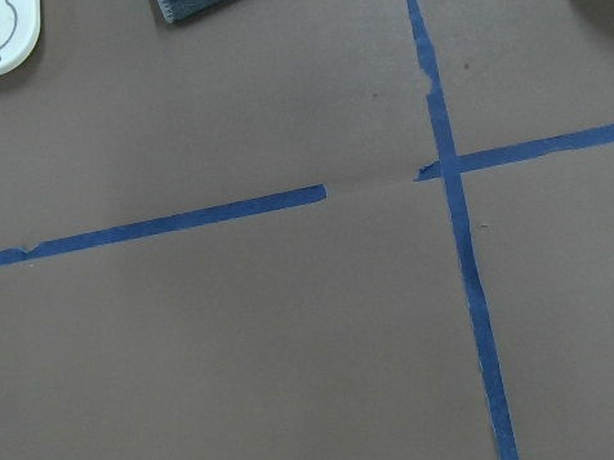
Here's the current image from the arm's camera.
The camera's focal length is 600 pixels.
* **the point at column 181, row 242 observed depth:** 36 cm
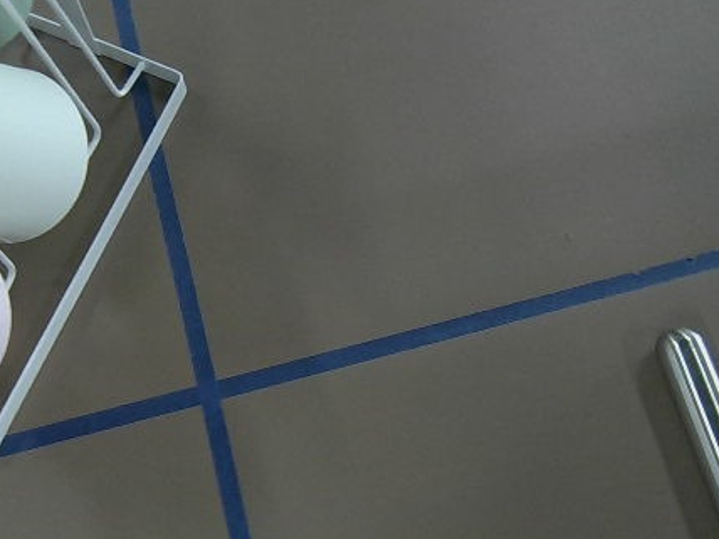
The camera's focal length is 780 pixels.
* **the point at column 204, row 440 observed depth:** 38 cm
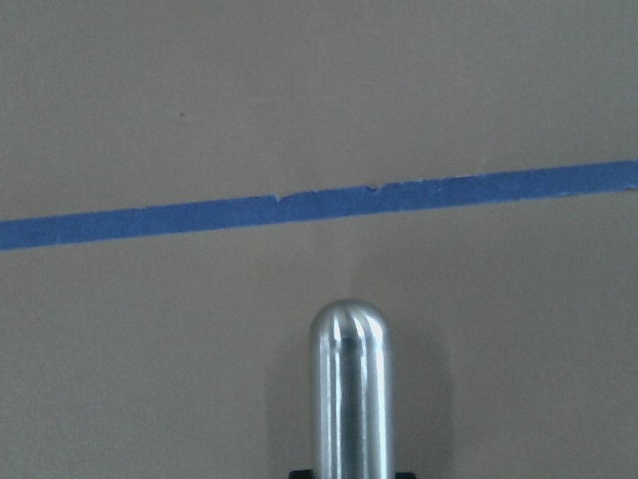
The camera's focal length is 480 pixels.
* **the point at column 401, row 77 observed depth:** 16 cm
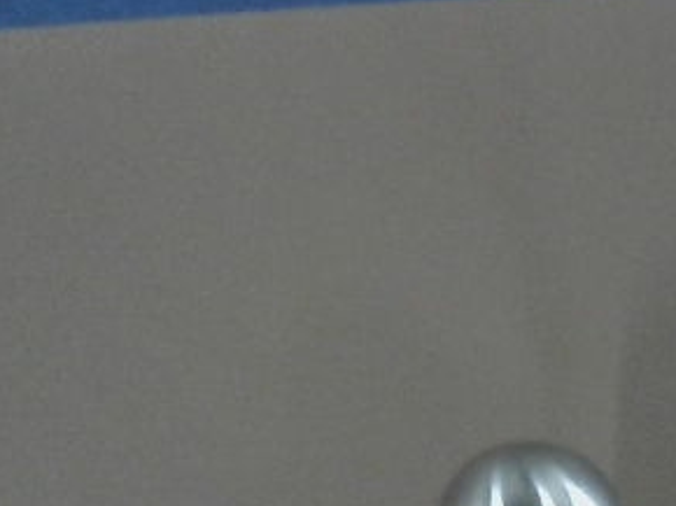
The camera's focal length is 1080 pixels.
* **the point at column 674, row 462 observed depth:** 17 cm
